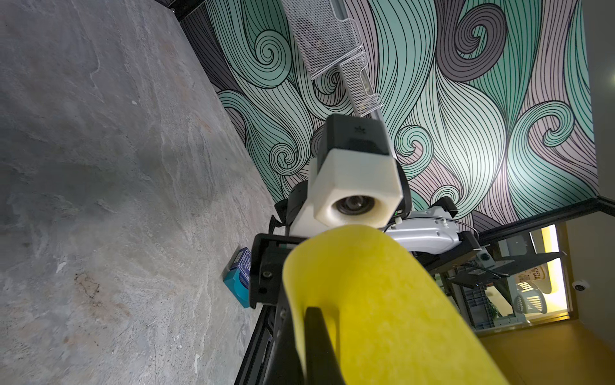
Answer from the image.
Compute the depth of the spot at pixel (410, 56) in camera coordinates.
24.1 in.
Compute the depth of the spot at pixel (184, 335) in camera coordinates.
12.2 in.
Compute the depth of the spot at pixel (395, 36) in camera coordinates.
23.7 in.
